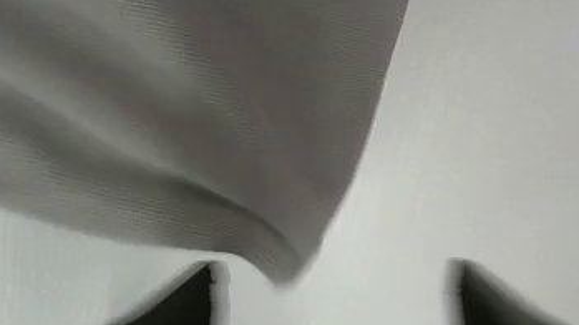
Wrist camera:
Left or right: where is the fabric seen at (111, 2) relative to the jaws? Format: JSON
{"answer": "left"}
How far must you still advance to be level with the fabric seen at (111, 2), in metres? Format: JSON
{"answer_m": 0.094}
